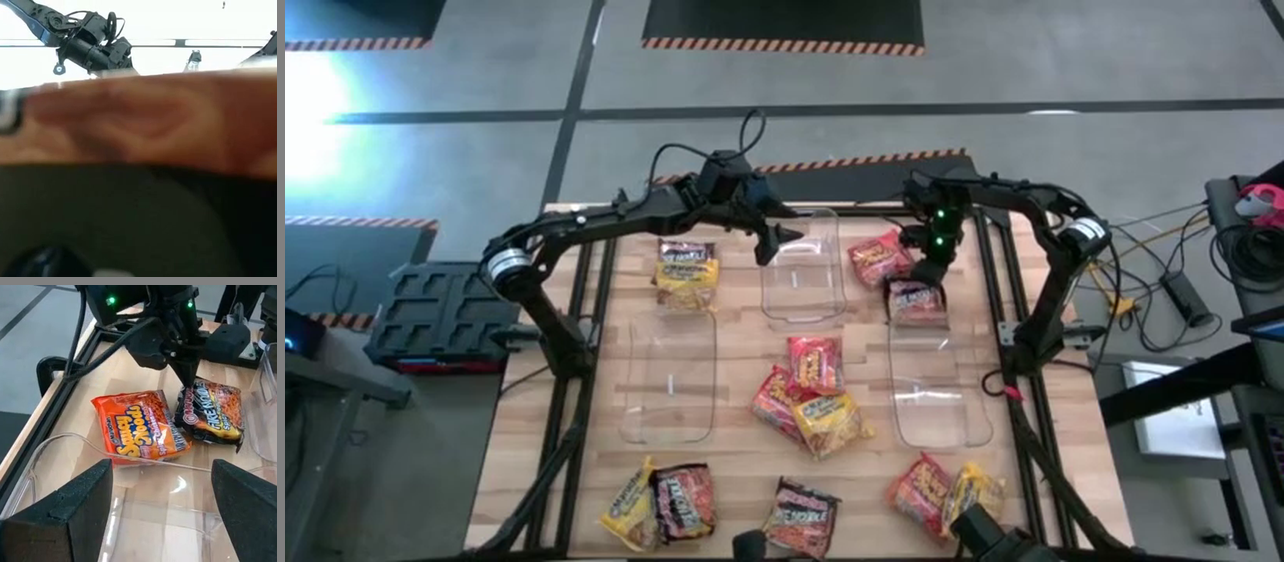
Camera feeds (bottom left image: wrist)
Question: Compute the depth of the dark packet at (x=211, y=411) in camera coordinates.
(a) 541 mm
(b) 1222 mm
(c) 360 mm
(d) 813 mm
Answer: (c) 360 mm

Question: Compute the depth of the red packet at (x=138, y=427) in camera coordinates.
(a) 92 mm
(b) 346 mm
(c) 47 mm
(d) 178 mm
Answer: (b) 346 mm

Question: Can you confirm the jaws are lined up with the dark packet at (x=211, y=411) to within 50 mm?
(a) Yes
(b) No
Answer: (b) No

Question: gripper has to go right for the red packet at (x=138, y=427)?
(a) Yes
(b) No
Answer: (b) No

